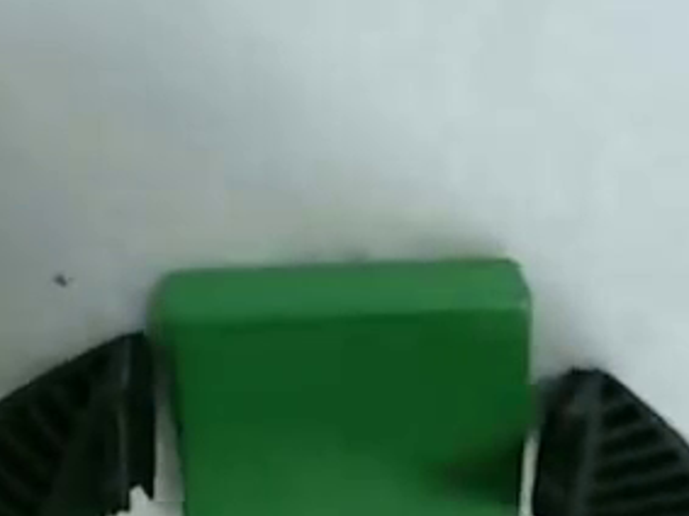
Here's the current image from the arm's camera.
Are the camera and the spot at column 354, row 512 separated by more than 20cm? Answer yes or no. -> no
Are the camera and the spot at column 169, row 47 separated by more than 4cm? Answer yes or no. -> yes
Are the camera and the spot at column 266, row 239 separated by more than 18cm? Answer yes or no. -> no
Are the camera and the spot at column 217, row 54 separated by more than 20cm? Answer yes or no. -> no
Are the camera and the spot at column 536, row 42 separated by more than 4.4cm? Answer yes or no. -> yes
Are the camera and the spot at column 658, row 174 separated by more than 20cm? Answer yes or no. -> no
